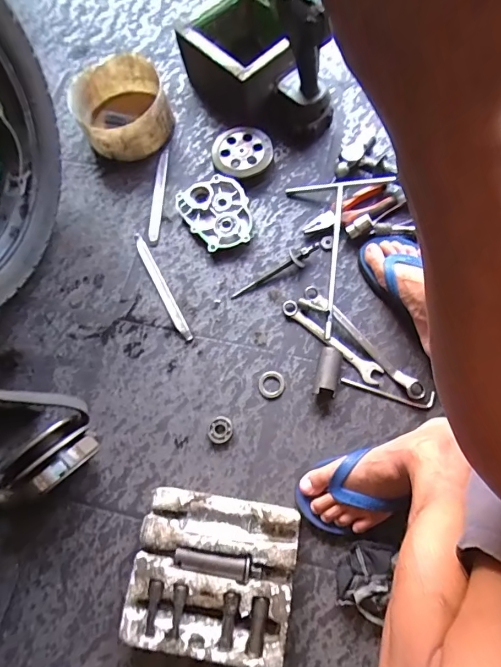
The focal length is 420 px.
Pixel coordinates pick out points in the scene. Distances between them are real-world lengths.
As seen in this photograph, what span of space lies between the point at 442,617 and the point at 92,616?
51.7 cm

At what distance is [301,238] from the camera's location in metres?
0.748

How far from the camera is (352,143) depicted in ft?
2.567

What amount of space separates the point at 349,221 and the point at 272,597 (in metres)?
0.591

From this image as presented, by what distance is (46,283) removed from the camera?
77.4 centimetres

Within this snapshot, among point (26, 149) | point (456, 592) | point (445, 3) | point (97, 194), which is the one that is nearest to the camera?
point (445, 3)

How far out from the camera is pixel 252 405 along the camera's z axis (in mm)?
670

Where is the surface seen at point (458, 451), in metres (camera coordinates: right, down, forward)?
(0.261, 0.148, 0.508)

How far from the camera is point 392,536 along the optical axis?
1.870 feet

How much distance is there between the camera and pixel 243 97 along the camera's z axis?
0.795m

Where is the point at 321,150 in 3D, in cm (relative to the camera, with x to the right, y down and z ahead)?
(13.7, -34.9, 80.3)

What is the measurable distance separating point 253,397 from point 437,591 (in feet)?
1.335

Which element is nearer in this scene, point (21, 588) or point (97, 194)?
point (21, 588)

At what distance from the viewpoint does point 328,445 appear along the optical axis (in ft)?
2.093

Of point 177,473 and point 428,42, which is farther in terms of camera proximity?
point 177,473

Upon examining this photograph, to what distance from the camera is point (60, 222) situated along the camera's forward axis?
2.648 ft

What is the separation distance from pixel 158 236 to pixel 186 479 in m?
0.428

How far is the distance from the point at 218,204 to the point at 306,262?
19.6cm

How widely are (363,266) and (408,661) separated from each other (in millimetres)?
560

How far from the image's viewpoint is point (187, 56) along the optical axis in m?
0.807

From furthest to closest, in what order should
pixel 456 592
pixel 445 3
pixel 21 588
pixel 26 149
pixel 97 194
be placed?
pixel 97 194 → pixel 26 149 → pixel 21 588 → pixel 456 592 → pixel 445 3

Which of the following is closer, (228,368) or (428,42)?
(428,42)

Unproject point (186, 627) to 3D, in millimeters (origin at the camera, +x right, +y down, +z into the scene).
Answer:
(-83, 388, 552)
